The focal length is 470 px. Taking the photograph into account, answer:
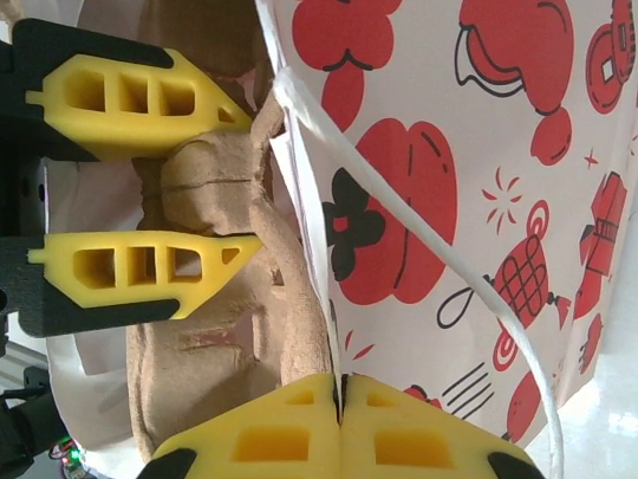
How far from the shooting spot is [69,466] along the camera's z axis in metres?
0.58

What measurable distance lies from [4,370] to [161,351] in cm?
67.4

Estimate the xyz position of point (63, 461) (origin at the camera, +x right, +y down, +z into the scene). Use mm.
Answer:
(-330, 287, 611)

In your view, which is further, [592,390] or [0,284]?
[592,390]

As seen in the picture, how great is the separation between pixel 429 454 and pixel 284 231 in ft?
0.23

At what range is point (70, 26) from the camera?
133 mm

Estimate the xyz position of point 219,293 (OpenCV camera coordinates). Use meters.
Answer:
(-0.034, 0.019, 0.160)

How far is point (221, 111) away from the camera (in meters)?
0.14

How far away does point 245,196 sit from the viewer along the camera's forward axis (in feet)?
0.45

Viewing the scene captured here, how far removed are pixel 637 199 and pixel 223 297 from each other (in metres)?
0.25

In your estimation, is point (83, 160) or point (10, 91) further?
point (83, 160)

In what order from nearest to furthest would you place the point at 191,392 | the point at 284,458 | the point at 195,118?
the point at 284,458
the point at 195,118
the point at 191,392

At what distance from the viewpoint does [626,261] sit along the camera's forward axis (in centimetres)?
27.2

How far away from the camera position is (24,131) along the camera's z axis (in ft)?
0.42

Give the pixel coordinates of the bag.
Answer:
[468,185]

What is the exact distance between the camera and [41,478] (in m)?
0.66

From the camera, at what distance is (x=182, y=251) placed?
0.461 ft

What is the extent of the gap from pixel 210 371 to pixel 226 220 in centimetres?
5.8
